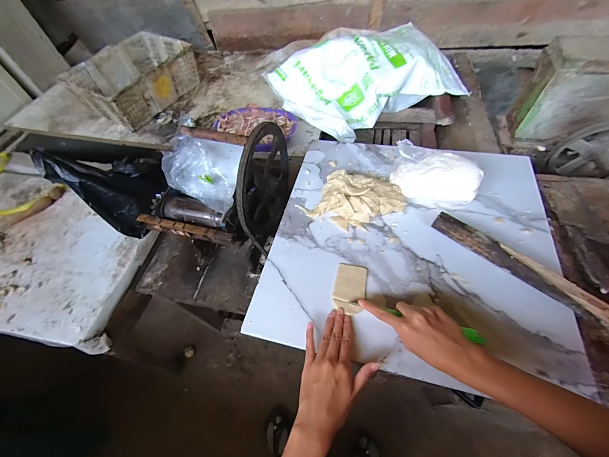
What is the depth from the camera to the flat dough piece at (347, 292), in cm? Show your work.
Opposite edges: (358, 265), (348, 315)
Physical size parallel to the image plane ≈ 8.7 cm
Size in the image = √((358 - 348)² + (315 - 265)²) = 51 px
Focal length ≈ 270 px
Depth = focal length × physical size / size in the image = 270 × 8.7 / 51 = 46.1 cm
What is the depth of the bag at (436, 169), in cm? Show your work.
Opposite edges: (392, 166), (478, 190)
Physical size parallel to the image plane ≈ 17.3 cm
Size in the image = √((478 - 392)² + (190 - 166)²) = 89 px
Depth = focal length × physical size / size in the image = 270 × 17.3 / 89 = 52.5 cm
